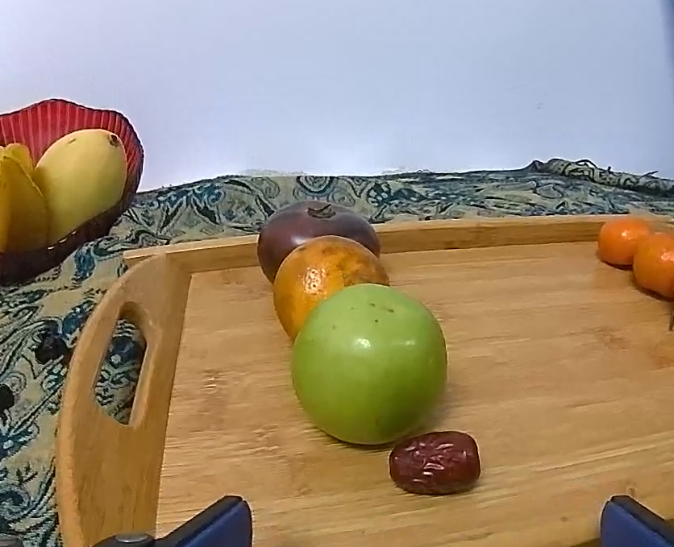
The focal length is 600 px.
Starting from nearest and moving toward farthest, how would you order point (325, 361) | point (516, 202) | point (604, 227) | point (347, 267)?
point (325, 361) → point (347, 267) → point (604, 227) → point (516, 202)

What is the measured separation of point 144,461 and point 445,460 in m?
0.11

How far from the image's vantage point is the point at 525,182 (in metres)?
0.60

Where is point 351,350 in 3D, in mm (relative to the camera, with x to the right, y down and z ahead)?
(5, 26, 207)

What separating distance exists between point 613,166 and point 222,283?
61.9 cm

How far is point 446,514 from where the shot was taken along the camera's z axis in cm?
19.3

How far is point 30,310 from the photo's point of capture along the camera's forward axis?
36.7cm

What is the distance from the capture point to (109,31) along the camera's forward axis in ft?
2.08

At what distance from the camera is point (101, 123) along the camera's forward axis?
55.6 centimetres

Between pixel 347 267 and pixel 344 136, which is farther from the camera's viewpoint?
pixel 344 136

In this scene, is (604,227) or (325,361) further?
(604,227)

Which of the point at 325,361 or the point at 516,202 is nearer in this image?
the point at 325,361

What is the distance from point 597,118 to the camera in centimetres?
72.8

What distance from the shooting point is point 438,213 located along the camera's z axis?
1.577ft

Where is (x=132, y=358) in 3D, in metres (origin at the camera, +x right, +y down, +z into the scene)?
(-0.107, 0.041, 0.299)

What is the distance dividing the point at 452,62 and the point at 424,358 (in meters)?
0.57

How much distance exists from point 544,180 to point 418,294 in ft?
1.14

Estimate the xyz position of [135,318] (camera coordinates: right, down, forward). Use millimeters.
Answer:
(-104, 20, 296)

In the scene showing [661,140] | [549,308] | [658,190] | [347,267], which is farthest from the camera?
[661,140]

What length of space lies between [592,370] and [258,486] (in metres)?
0.16

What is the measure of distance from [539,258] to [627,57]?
49.6cm

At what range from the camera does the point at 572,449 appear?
216 millimetres

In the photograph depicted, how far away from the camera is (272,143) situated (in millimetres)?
711
